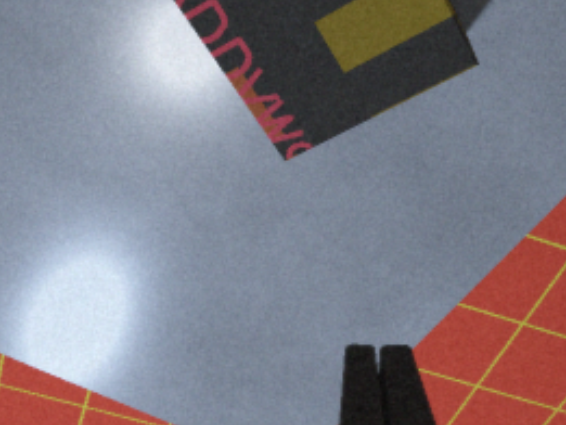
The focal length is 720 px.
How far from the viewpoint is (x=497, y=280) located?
0.842 feet

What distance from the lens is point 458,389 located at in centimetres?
28.9

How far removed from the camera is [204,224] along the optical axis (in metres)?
0.248

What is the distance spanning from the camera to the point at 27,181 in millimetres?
243

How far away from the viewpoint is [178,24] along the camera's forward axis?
0.209m

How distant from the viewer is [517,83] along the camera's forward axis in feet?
0.696
